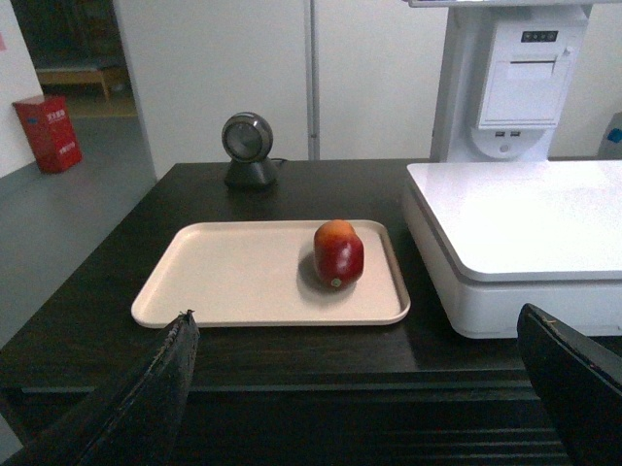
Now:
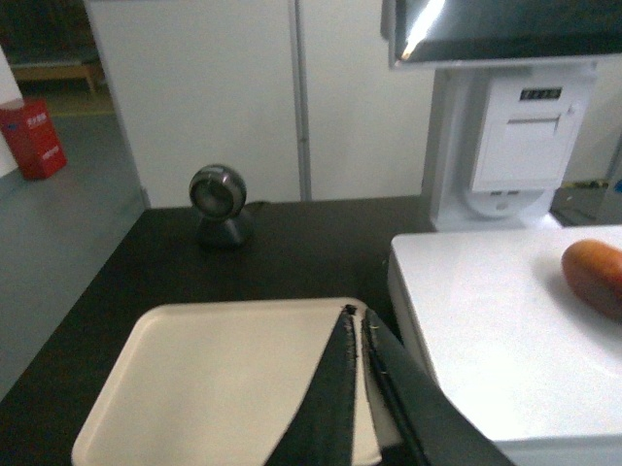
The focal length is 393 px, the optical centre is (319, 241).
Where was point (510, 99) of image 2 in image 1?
[512, 41]
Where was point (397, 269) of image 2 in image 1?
[412, 186]
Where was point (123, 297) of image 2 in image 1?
[162, 220]
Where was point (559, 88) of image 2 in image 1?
[555, 32]
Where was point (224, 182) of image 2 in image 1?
[254, 125]
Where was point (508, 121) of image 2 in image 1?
[511, 62]
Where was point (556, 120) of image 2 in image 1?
[553, 62]
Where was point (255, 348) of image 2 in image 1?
[284, 253]
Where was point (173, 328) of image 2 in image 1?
[209, 240]
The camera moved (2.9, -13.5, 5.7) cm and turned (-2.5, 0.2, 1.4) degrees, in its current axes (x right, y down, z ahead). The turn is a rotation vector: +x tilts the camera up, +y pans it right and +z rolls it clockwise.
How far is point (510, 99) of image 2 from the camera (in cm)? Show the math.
Match in image 1: (512, 41)
Lens distortion: small
Corrected for the turn = (512, 41) rotated by (2.5, -0.2, -1.4) degrees = (510, 14)
Shift in y = 14 - 99 = -85 px
Pixels from centre = 14 - 241 = -227 px
Depth = (focal length * move down - pixels from centre * move ahead) / shift = (393 * (-13.5) - (-227) * 5.7) / (-85) = (-5305.5 - (-1293.9)) / (-85) = -4011.6 / (-85) = 47.2 cm
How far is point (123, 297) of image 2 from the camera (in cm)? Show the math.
Match in image 1: (162, 220)
Lens distortion: small
Corrected for the turn = (162, 220) rotated by (2.5, -0.2, -1.4) degrees = (159, 207)
Shift in y = 207 - 297 = -90 px
Pixels from centre = 207 - 241 = -34 px
Depth = (focal length * move down - pixels from centre * move ahead) / shift = (393 * (-13.5) - (-34) * 5.7) / (-90) = (-5305.5 - (-193.8)) / (-90) = -5111.7 / (-90) = 56.8 cm
